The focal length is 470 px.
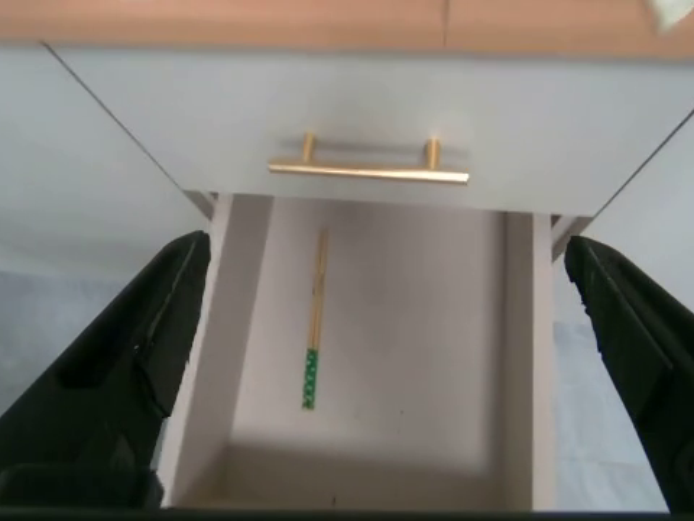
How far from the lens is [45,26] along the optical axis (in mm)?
277

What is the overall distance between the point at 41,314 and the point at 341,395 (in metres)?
0.86

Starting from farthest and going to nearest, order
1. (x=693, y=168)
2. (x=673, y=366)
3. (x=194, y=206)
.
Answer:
(x=194, y=206)
(x=693, y=168)
(x=673, y=366)

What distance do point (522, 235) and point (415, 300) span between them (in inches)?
6.08

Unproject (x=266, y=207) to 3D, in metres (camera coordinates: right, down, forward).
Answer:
(-0.109, -0.072, 0.645)

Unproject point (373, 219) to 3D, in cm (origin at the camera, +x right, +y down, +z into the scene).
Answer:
(3.7, -5.7, 65.3)

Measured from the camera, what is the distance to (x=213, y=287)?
0.49m

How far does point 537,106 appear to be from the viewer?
1.048 feet

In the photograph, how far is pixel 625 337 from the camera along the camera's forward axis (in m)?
0.10

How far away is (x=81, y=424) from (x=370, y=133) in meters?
0.32

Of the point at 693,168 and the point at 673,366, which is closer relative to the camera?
the point at 673,366

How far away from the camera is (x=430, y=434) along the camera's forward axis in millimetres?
550

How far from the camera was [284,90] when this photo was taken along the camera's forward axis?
323mm

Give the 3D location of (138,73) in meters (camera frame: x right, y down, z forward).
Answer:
(-0.140, -0.126, 0.318)

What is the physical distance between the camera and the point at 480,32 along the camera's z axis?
0.25 metres

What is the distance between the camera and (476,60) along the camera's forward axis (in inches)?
11.11

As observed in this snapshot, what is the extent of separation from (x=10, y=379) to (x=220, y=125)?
3.288 feet

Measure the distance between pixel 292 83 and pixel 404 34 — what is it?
0.09 meters

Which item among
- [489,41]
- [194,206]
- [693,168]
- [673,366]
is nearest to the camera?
[673,366]

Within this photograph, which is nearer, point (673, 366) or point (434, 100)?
point (673, 366)

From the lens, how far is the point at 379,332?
0.60m

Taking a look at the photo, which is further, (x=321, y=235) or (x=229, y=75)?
(x=321, y=235)

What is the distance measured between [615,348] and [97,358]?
0.335 feet
